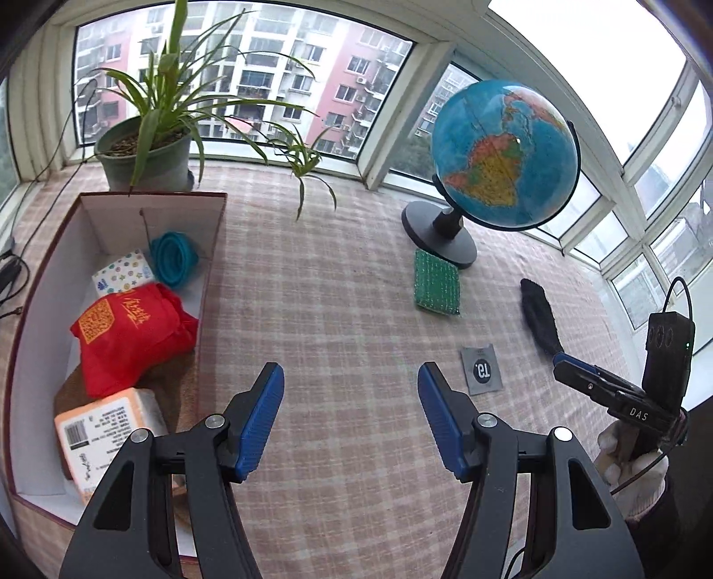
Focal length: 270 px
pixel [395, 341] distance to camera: 34.6 centimetres.
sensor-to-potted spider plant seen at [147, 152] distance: 16.6 centimetres.
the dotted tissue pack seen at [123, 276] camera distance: 22.1 centimetres.
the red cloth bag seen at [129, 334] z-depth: 16.4 centimetres.
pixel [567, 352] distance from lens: 50.4 centimetres.
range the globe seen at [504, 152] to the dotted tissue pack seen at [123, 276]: 46.9 centimetres.
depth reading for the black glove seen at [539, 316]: 49.4 centimetres.
